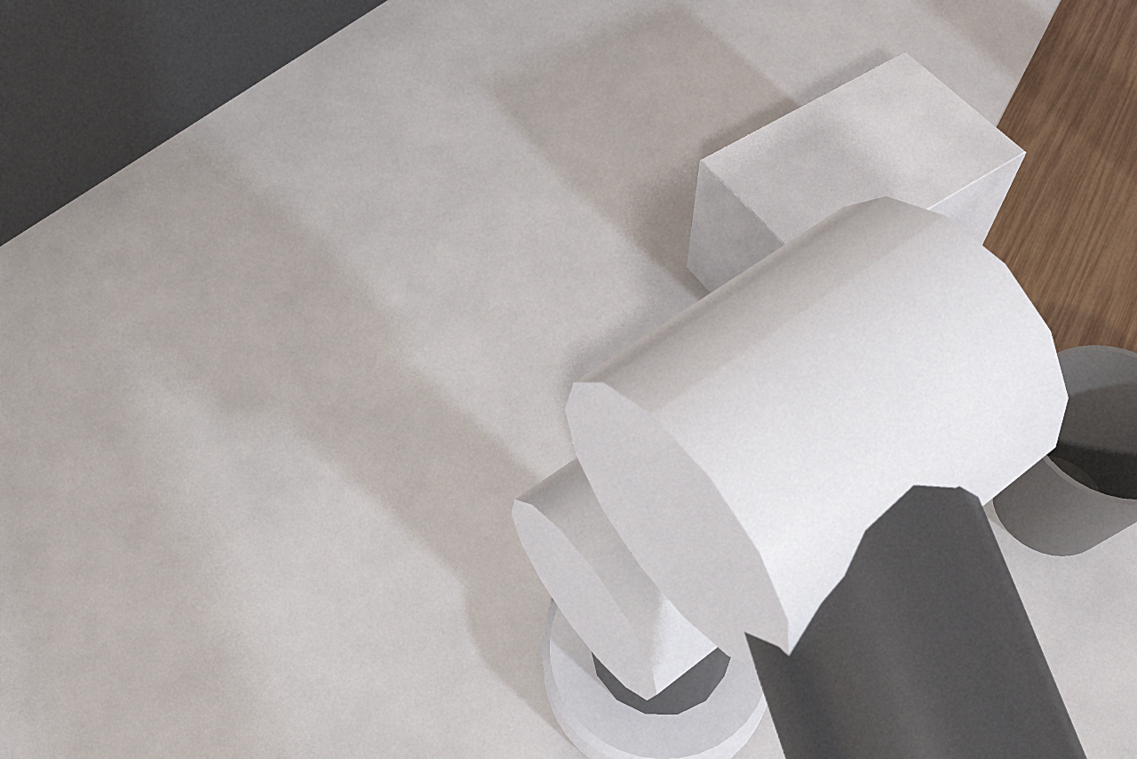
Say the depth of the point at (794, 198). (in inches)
Roughly 24.0 inches.
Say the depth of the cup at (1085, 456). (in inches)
Roughly 24.4 inches.
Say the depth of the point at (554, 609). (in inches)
Roughly 22.0 inches.
